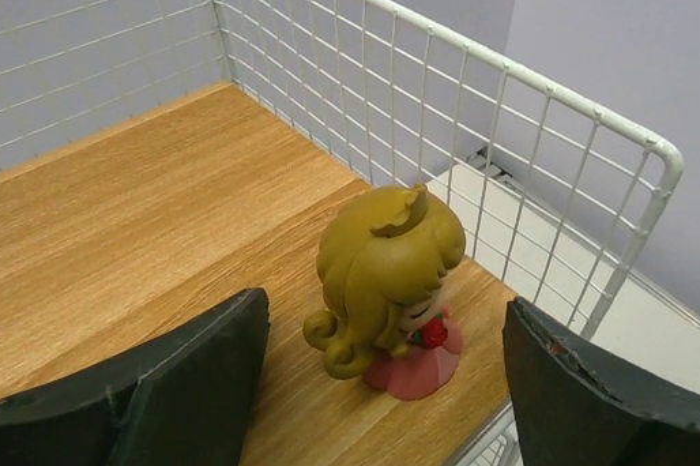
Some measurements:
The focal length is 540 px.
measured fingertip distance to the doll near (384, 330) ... 2.8 centimeters.
